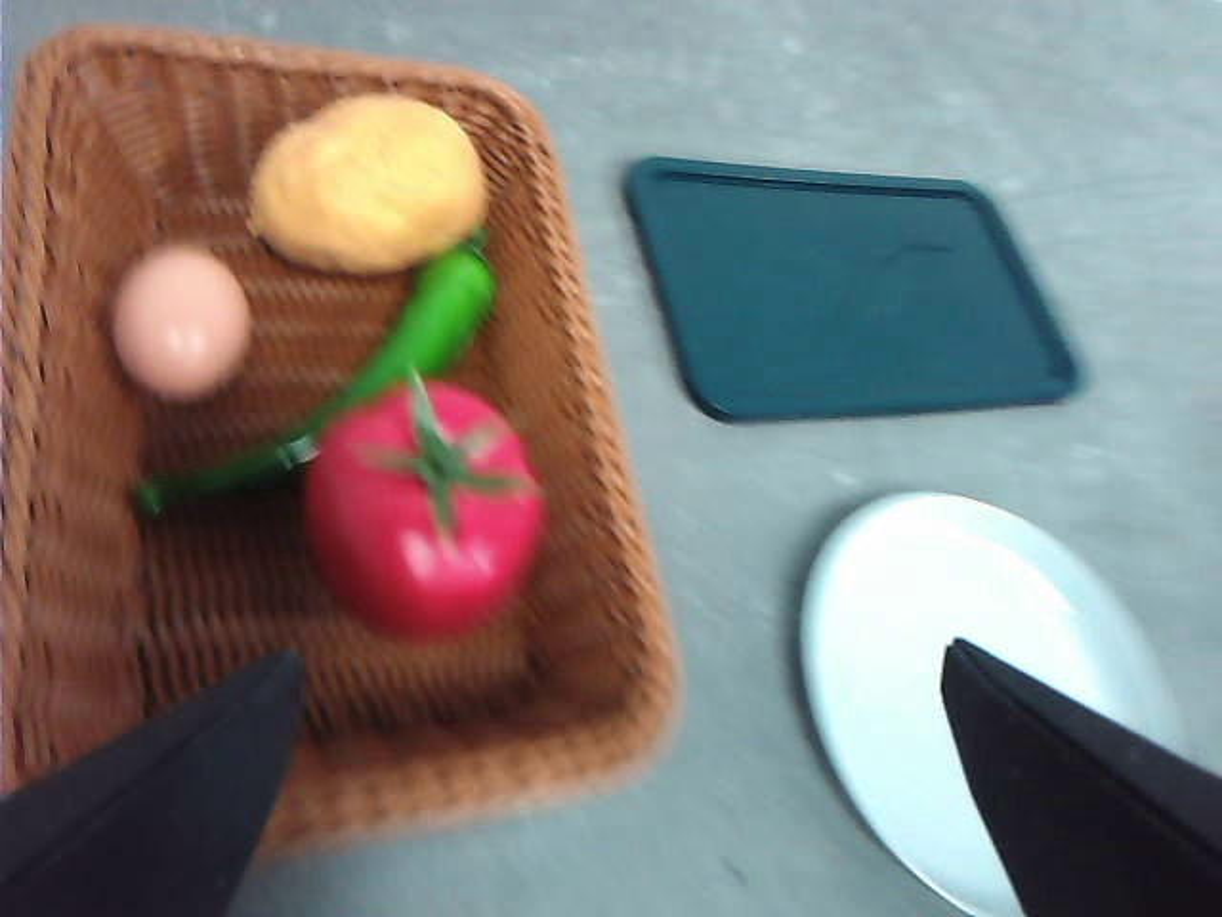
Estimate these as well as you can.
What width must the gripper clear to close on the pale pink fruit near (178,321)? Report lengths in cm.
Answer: It measures about 4.8 cm.
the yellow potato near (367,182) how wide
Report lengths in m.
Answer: It's about 0.091 m across.
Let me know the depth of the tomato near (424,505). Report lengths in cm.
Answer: That's 26.6 cm.
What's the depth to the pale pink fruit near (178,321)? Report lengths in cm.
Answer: The camera is 30.1 cm from the pale pink fruit near (178,321).
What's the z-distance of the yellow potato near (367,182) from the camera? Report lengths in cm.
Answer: 32.9 cm, roughly.
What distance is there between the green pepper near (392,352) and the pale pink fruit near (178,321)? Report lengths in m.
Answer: Roughly 0.073 m.
